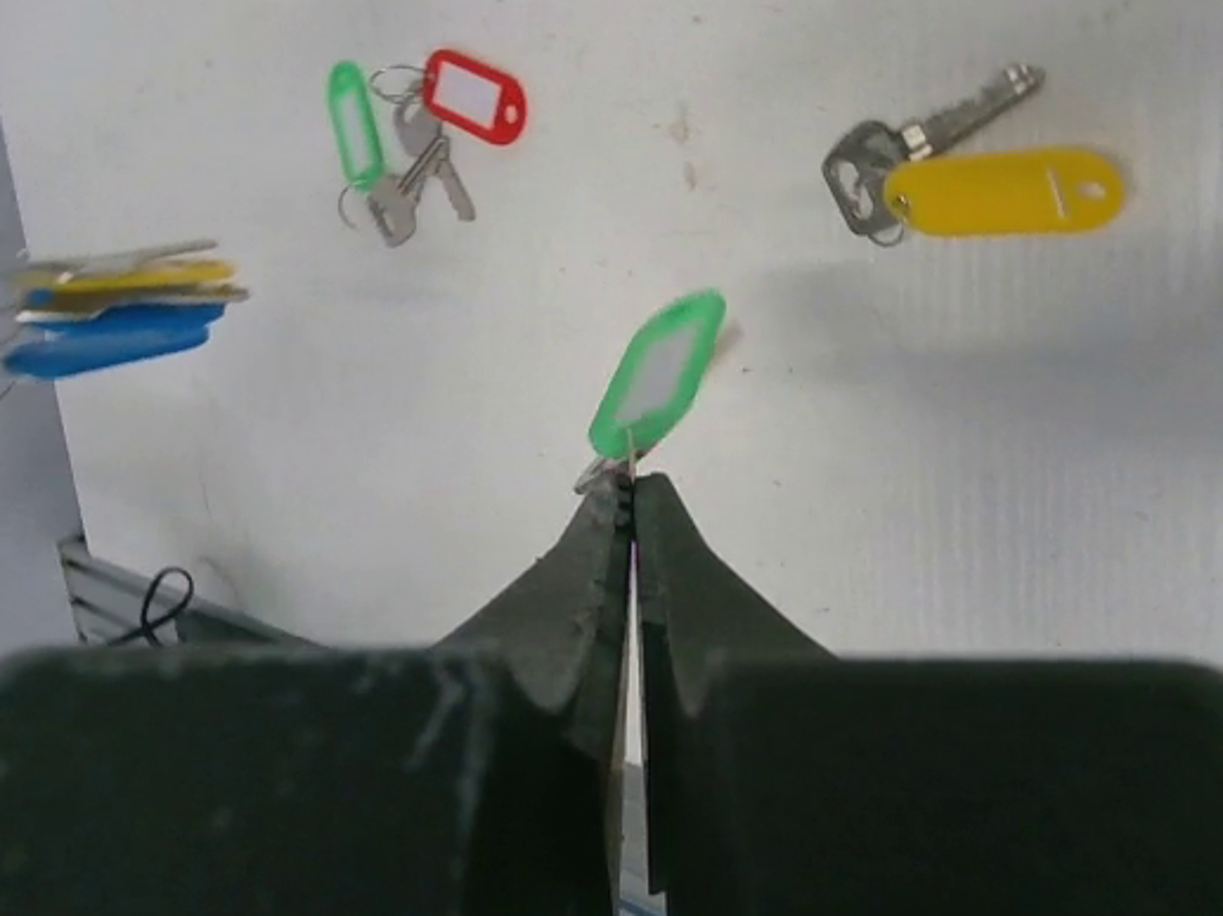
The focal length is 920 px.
Prompt: Does nudging the yellow tag @ (1044, 190) toward the left edge of the picture mean closing in on the red tag @ (469, 95) sideways?
Response: yes

Prompt: Of the yellow tag @ (1044, 190) and the green tag @ (348, 102), how many sit further left in the photo than the green tag @ (348, 102): one or none?
Response: none

Prompt: After turning the image 90 degrees counterclockwise, is the green tag @ (348, 102) above or below the key @ (859, 166)?
Response: below

Prompt: Is it correct to say that the yellow tag @ (1044, 190) sits farther from the camera than the green tag @ (348, 102)?
Response: no

Prompt: A cursor meant for the red tag @ (469, 95) was placed on the key @ (859, 166) by mistake. Which direction, as seen in this photo, corrects it: right or left?
Response: left

